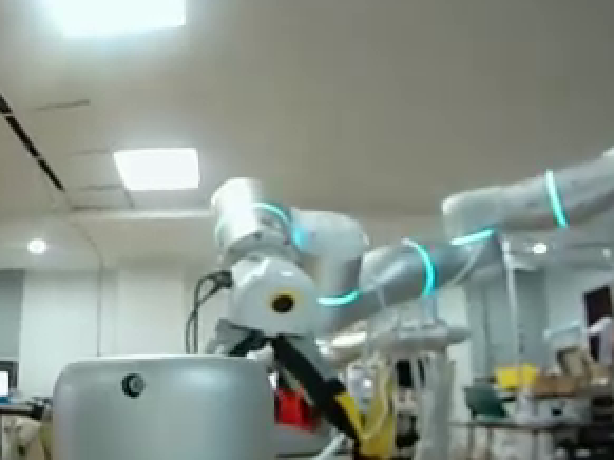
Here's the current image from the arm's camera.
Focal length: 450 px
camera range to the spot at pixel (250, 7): 6.5 ft
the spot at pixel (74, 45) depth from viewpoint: 6.4 ft
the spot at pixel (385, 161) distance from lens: 11.7 ft
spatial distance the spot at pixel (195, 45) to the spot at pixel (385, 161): 6.1 ft
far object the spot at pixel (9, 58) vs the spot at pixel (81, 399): the spot at pixel (9, 58)
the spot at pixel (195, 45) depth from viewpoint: 7.2 ft
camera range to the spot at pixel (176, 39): 6.9 ft
